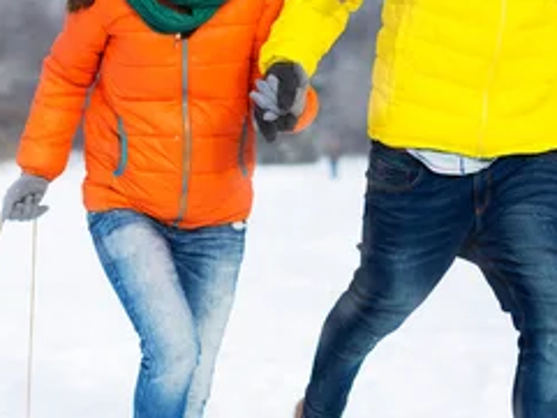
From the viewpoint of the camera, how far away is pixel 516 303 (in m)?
3.45

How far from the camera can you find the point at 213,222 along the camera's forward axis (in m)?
3.72

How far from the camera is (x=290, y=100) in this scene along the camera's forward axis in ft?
10.8

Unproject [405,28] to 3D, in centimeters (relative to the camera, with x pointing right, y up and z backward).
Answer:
(31, 45, -339)

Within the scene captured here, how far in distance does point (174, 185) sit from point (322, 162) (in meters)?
25.6

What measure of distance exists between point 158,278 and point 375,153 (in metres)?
0.65

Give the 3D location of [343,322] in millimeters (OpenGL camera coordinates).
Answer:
(174, -306, -3732)

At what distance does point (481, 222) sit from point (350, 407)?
113 inches

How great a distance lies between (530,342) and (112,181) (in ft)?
3.78

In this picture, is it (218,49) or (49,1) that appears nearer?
(218,49)

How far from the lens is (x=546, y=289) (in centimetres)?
335

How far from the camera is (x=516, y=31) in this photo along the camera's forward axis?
11.0ft

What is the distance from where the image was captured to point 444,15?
3.33 meters

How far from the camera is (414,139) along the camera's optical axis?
3.41 m

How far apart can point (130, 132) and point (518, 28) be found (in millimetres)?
1032

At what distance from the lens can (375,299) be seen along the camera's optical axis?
142 inches

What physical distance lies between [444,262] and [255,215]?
14.4 m

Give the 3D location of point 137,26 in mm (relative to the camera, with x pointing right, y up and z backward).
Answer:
(-366, 475, -3525)

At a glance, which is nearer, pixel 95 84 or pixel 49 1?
pixel 95 84

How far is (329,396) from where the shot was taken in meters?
3.89
